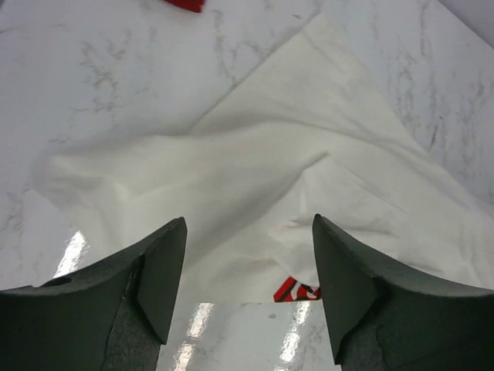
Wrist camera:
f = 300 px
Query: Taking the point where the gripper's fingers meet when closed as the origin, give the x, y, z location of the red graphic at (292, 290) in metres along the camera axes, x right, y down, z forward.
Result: (0.058, 0.124, 0.266)
